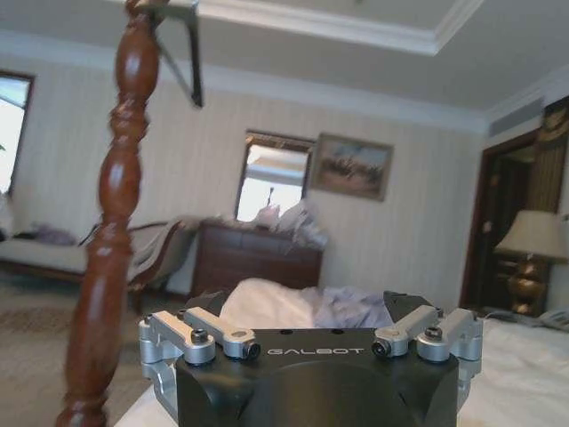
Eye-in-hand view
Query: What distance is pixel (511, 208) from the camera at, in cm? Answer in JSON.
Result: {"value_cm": 339.8}
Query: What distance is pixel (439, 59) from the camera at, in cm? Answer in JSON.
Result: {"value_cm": 286.6}
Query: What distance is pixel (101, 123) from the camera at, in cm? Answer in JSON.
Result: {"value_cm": 372.8}
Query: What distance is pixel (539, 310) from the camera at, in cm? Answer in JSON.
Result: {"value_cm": 241.4}
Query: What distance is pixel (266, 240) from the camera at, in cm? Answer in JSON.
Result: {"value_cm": 322.8}
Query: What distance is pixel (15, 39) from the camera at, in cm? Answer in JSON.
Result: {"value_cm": 375.1}
